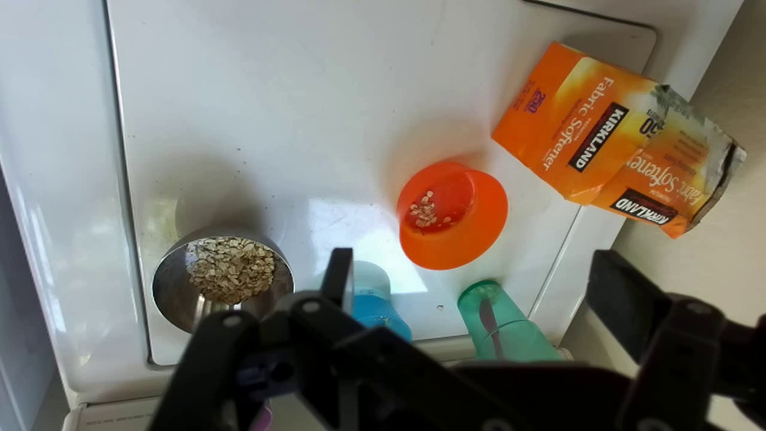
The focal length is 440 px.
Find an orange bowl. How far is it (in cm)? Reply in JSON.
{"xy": [467, 246], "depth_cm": 47.6}
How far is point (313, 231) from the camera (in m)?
0.461
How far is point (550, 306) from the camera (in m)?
0.645
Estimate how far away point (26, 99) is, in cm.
33.1
